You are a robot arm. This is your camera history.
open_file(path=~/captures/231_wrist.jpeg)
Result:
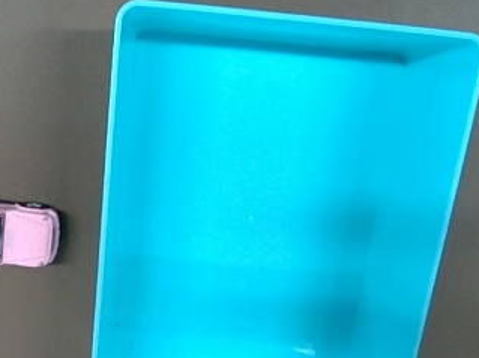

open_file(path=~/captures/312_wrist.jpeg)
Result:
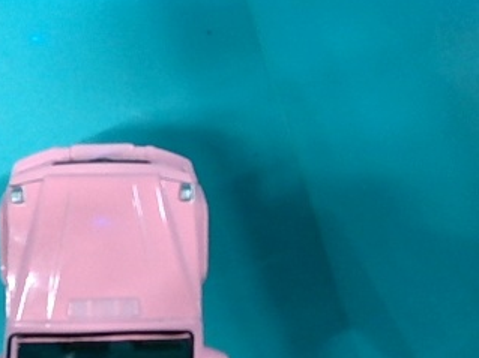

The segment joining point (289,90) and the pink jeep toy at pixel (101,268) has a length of 85 millimeters.
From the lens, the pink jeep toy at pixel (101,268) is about 137 millimeters away.
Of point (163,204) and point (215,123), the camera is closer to point (163,204).
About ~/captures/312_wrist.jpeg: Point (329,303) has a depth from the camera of 219 millimeters.
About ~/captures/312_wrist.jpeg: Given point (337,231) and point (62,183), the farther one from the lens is point (337,231).
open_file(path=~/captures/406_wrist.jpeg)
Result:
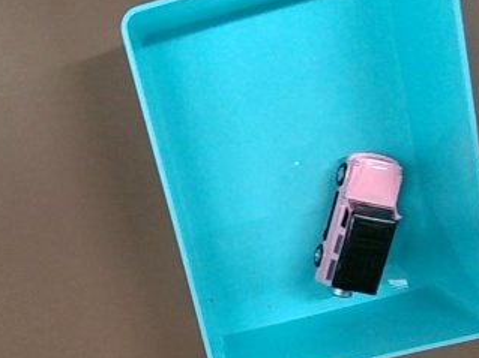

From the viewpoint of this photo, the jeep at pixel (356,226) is 506 millimeters away.
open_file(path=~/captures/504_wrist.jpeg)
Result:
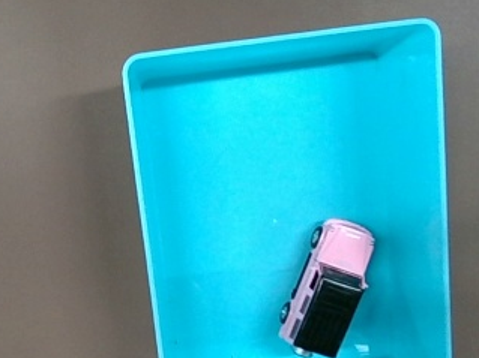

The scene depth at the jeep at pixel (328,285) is 510 millimeters.
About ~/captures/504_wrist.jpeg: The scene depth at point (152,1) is 530 millimeters.
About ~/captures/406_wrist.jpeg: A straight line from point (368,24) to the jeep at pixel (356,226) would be 178 millimeters long.
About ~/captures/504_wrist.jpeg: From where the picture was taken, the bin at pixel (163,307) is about 482 millimeters away.
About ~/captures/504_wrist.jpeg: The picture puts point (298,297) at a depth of 536 millimeters.
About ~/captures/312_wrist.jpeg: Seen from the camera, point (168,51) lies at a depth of 182 millimeters.
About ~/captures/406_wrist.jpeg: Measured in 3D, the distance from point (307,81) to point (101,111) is 185 millimeters.
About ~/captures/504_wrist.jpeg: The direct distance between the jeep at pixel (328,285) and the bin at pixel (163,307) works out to 143 millimeters.
